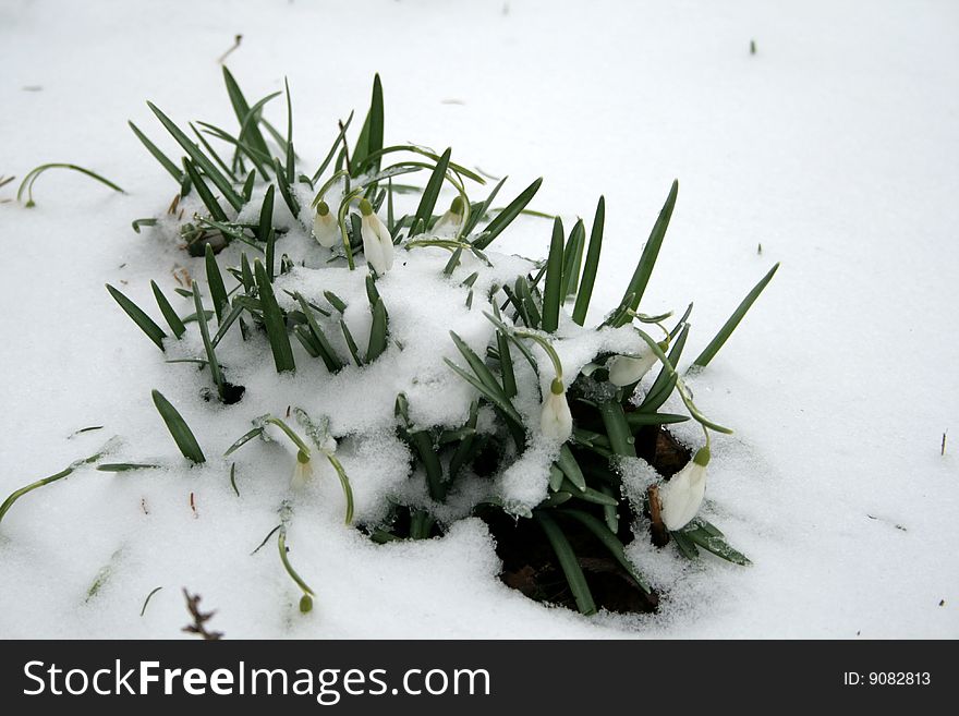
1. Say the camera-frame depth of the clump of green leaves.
approx. 41.2cm
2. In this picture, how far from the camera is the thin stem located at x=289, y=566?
approx. 37.4cm
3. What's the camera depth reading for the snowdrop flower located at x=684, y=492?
approx. 39.4cm
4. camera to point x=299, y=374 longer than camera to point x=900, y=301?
no
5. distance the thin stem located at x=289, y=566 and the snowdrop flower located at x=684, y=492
approx. 11.9cm
